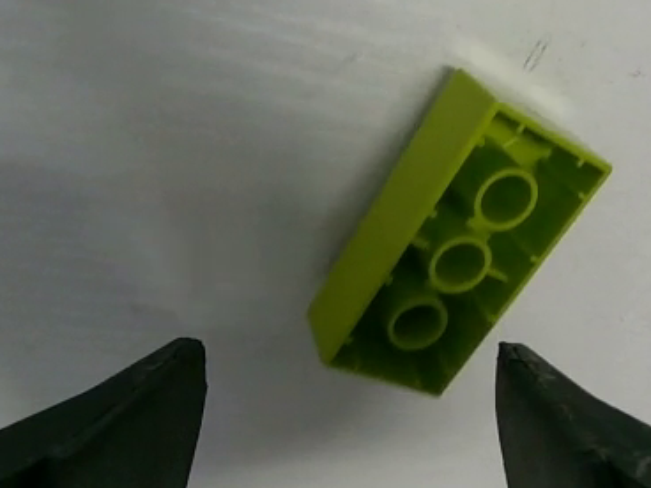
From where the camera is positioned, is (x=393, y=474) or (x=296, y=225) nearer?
(x=296, y=225)

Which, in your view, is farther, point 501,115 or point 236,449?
point 236,449

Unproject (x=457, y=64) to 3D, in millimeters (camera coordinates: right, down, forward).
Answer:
(27, -36, 140)

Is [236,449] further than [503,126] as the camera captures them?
Yes

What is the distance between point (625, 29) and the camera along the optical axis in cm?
14.3

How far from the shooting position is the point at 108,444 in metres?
0.098

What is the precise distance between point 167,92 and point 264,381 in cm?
7.6

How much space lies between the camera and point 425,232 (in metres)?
0.139

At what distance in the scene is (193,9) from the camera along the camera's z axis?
0.125 metres

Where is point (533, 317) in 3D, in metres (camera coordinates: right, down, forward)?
(0.055, 0.020, 0.181)

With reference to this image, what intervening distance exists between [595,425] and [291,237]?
0.262ft

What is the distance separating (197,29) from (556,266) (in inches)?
4.07

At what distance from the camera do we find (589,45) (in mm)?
144

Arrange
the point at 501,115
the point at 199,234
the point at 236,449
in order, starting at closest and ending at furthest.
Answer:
the point at 501,115
the point at 199,234
the point at 236,449

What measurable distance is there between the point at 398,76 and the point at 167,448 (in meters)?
0.083

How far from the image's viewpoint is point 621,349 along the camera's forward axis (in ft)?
0.640

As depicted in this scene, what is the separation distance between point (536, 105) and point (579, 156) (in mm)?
22

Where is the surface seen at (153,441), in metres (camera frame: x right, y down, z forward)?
(-0.029, 0.033, 0.116)

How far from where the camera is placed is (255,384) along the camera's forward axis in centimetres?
17.3

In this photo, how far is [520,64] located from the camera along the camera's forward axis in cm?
14.3

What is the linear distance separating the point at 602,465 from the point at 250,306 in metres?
0.097

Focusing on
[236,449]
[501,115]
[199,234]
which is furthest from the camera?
[236,449]

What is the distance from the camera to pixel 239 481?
0.624 ft
